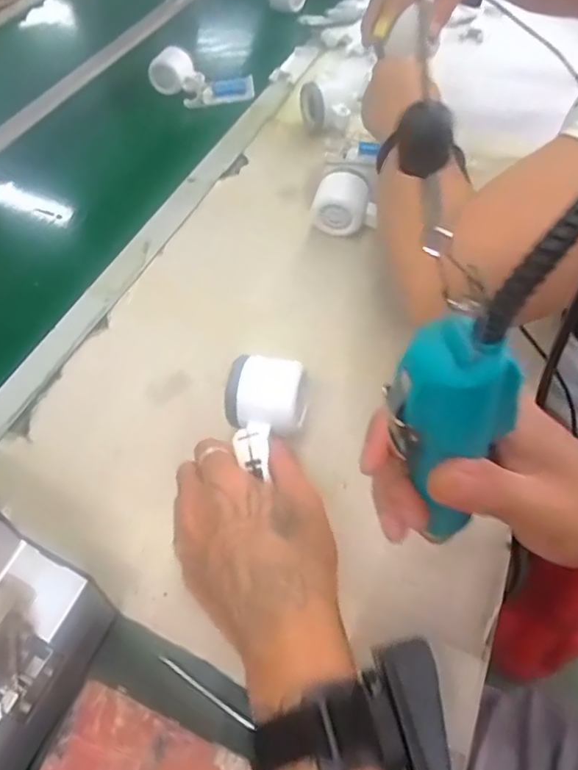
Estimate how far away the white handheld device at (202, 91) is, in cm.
87.7
